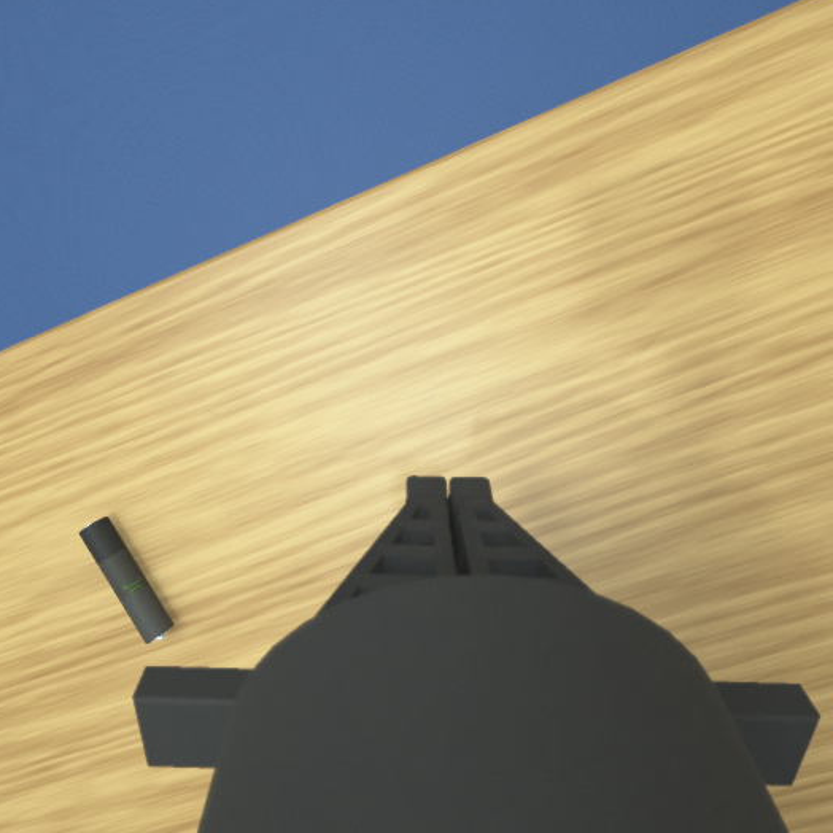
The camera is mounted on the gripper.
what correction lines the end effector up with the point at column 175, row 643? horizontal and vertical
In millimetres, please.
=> 87 to the left, 96 down
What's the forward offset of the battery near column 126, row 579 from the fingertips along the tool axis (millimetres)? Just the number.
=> 52
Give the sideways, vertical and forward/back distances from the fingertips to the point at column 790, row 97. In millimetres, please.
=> 102 to the right, 75 up, 96 forward
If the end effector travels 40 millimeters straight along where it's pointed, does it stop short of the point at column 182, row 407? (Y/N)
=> Y
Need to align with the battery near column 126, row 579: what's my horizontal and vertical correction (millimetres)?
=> 101 to the left, 70 down
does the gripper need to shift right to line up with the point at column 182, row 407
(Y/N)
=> N
